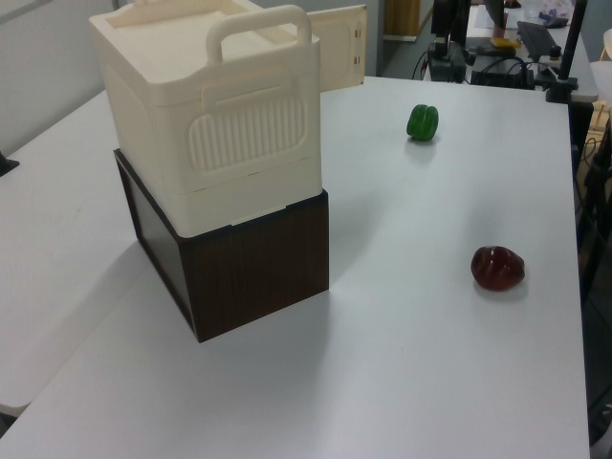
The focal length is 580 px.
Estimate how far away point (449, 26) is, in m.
1.05
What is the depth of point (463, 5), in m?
1.08
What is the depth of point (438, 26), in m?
1.06
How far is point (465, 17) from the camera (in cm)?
112.2
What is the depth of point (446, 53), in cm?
108.0
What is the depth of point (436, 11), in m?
1.03
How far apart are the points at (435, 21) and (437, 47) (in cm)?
5.3
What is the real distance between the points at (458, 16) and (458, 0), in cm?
7.9
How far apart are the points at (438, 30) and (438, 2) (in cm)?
4.7
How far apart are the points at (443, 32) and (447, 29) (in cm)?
1.3
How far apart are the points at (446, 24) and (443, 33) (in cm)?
1.7
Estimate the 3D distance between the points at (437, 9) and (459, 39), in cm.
14.2
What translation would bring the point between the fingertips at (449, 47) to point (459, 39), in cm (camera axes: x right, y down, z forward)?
2.5, -2.3, 2.7
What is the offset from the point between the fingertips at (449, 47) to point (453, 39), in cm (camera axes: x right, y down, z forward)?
1.6, -2.5, 3.2
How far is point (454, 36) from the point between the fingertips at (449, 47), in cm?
4.4
